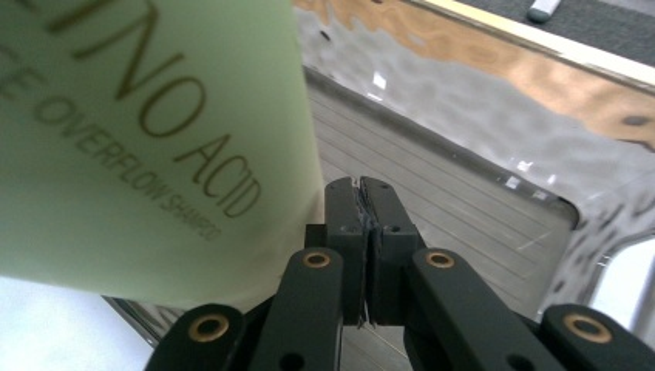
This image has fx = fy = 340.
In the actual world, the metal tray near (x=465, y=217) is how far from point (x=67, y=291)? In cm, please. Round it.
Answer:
My estimate is 21 cm.
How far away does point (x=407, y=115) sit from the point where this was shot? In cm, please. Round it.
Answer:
It's 20 cm away.
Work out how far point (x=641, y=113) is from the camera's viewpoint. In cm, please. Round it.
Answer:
Roughly 12 cm.
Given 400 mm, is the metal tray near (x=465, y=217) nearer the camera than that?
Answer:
yes
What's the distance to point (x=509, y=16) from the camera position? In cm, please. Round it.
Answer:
It's about 107 cm away.
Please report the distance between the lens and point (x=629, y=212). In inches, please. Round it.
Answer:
5 in.
